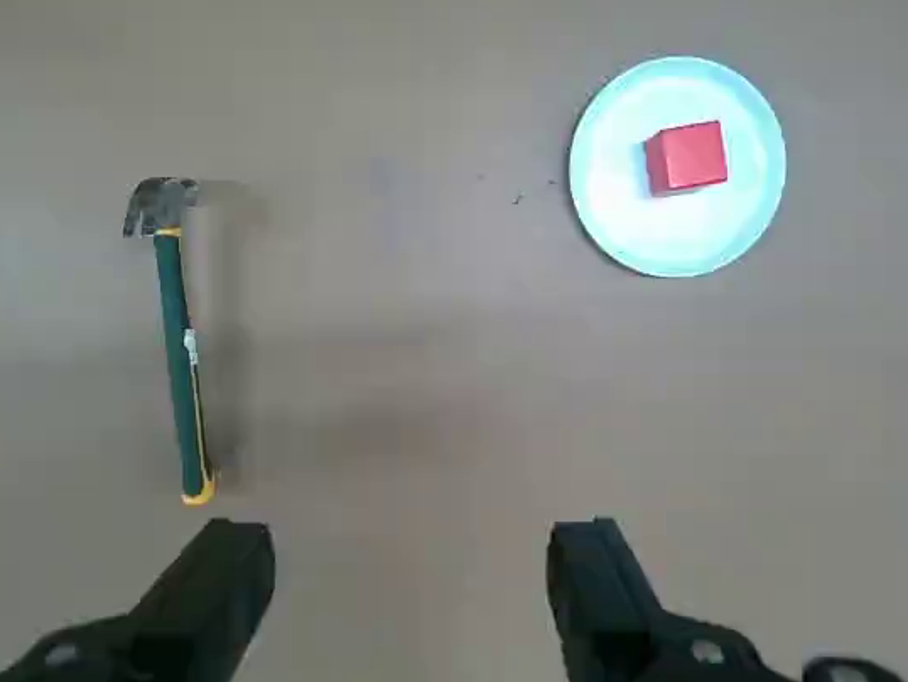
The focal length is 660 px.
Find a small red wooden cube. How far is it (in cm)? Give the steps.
Pixel: (684, 157)
Endpoints: (647, 164), (722, 152)
Span in the image = √((722 - 647)² + (164 - 152)²) = 76 px
Real span ≈ 5.9 cm
Distance = focal length × real span / span in the image = 660 × 5.9 / 76 = 51.2 cm
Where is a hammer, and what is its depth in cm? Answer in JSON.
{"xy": [156, 205], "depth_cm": 49.8}
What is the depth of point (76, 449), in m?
0.59
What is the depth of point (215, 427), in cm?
58.9
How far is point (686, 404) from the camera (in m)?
0.59
